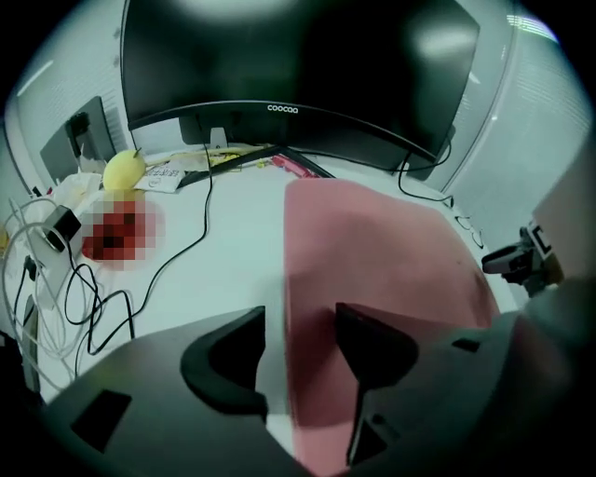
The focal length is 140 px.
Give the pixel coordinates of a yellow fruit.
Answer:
[124, 171]

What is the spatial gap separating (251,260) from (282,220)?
65mm

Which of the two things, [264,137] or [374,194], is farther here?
[264,137]

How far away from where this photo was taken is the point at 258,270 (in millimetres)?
129

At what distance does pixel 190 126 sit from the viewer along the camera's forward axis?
220mm

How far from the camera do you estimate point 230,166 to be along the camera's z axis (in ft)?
0.73

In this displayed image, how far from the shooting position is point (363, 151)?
1.055 feet

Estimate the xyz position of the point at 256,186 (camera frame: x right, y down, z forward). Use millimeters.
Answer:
(-69, -81, 209)

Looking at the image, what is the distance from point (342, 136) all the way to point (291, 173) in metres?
0.16

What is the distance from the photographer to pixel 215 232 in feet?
0.47

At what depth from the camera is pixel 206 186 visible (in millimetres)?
190

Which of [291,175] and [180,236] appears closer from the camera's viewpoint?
[180,236]

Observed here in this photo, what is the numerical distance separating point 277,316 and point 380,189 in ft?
1.09

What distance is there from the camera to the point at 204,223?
14.7cm

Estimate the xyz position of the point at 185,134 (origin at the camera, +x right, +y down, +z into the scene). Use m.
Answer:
(-0.286, -0.259, 0.245)

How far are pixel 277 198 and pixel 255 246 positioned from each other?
0.09 metres

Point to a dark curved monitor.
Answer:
[299,66]

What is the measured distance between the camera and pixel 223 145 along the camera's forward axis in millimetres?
289
